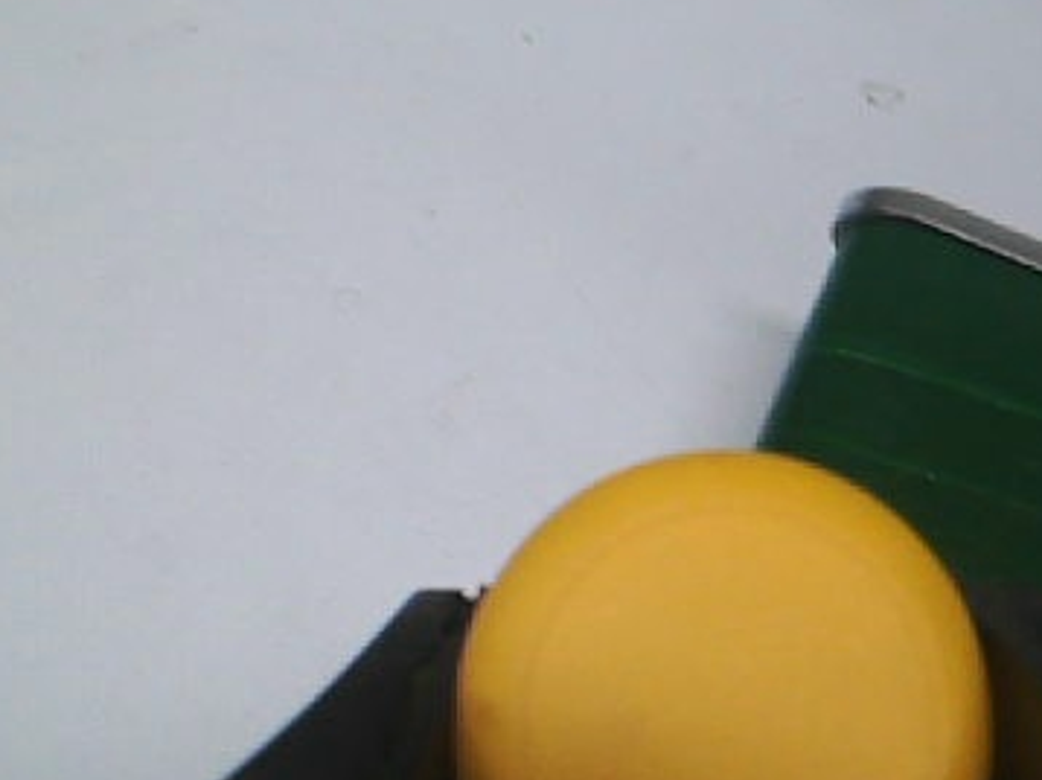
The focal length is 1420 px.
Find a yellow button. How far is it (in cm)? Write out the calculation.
Location: (726, 694)
Edge pixels: (458, 733), (988, 733)
Apparent span = 988 − 458 = 530 px
True span ≈ 3.8 cm
Depth = focal length × true span / apparent span = 1420 × 3.8 / 530 = 10.2 cm
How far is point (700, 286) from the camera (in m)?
0.303
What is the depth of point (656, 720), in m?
0.099
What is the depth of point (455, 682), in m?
0.106
